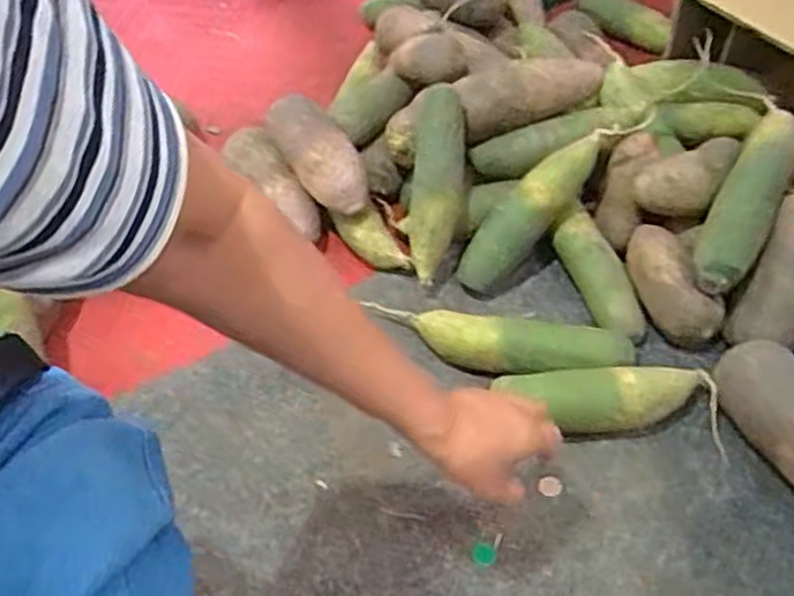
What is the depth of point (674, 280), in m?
0.710
